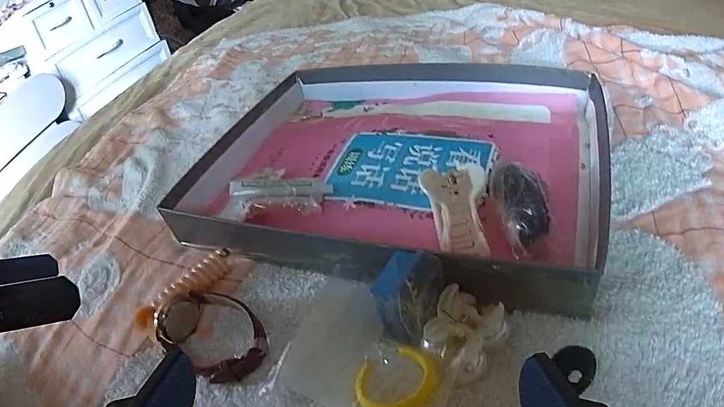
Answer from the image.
Operator: Poking the white dresser so it moves toward the image's vertical centre line: left or right side?
Robot: Left.
Operator: Would you need to subtract from the white dresser's x-coordinate to reach the centre's x?
Robot: No.
